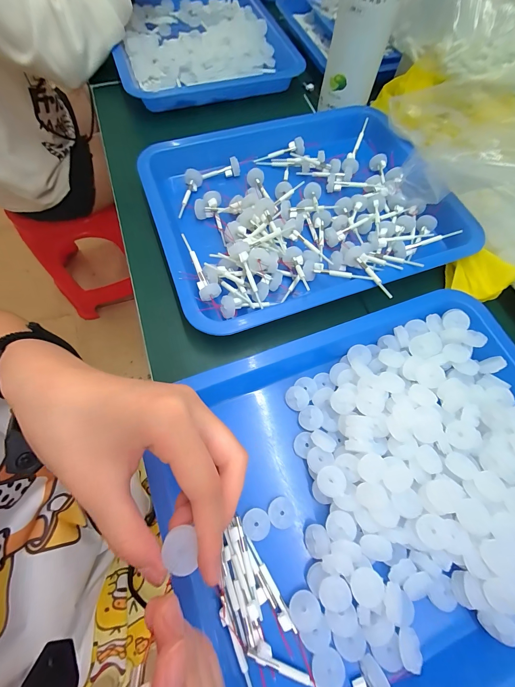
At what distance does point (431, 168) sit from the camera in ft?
1.002

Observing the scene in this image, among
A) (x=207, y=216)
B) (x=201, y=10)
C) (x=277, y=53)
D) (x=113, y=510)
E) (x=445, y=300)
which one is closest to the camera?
(x=113, y=510)

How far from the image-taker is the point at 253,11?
497 millimetres

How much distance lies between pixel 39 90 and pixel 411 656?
87.9 cm

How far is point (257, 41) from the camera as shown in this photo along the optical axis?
0.463 m

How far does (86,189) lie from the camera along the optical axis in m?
0.710

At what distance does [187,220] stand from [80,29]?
0.326m

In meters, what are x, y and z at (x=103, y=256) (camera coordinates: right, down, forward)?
(-0.659, -0.371, 1.209)

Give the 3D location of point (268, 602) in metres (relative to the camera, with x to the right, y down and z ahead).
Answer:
(0.008, 0.182, 0.200)

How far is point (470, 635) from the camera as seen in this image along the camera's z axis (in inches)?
7.77

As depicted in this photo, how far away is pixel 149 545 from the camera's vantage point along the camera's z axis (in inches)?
5.41

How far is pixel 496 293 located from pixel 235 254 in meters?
0.264

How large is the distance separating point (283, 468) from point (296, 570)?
0.070 m

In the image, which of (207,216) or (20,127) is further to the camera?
(20,127)

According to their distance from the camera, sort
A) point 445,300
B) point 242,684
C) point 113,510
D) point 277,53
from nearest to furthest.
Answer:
point 113,510, point 242,684, point 445,300, point 277,53

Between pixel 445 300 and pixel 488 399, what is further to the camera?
pixel 445 300

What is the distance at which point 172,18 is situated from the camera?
51.7 centimetres

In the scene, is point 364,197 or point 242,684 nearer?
point 242,684

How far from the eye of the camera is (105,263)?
1.212 meters

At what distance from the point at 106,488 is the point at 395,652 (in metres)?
0.219

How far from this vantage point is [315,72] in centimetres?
43.3

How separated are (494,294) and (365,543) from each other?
265 mm

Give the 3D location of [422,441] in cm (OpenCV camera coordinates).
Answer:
(12.9, 7.6, 22.1)
